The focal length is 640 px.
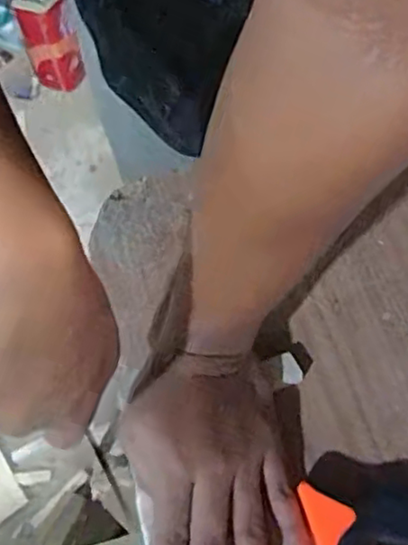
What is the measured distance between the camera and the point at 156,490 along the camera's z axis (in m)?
0.36

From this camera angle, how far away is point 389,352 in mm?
440

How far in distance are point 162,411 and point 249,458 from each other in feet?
0.20

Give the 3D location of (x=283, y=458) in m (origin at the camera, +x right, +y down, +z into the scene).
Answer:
(0.049, 0.114, 0.392)

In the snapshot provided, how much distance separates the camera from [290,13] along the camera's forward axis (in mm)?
221

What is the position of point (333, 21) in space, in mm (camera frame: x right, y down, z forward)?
(42, -82, 211)

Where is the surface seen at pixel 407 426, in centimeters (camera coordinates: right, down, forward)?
(13.0, 9.8, 40.8)

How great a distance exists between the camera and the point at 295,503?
14.88 inches

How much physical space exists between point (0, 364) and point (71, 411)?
0.04 metres

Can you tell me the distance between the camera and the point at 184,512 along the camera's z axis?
0.36 meters

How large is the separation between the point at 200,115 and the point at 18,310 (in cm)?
25.9

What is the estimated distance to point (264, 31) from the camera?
235 mm

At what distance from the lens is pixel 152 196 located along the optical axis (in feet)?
1.73

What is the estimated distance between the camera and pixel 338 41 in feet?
0.70

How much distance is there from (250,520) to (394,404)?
123mm

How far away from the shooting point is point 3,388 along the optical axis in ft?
0.90
